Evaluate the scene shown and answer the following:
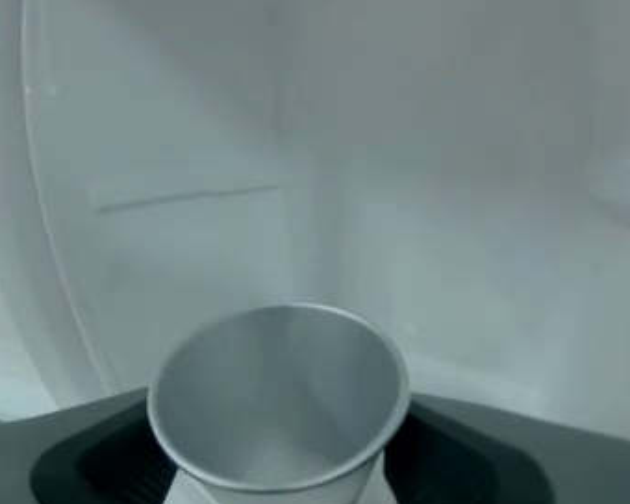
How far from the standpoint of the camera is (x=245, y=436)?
9.2 centimetres

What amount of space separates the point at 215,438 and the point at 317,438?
0.040 m

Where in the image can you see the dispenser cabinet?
(536, 158)

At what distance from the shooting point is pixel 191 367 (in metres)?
0.078

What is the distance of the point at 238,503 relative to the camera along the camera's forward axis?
5.1 cm

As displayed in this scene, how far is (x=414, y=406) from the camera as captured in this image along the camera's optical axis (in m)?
0.068

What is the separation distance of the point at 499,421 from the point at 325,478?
0.044m

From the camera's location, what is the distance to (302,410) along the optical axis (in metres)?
0.097

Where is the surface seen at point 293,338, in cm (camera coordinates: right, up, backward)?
(-0.7, -3.0, -9.4)

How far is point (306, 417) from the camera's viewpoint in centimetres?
9.7

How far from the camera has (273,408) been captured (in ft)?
0.313

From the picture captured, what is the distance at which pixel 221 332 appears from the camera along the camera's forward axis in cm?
8.6

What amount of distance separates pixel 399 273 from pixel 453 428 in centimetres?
18.4

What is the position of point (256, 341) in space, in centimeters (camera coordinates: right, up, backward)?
(-2.0, -3.1, -9.2)

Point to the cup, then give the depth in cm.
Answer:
(278, 410), 9.6 cm
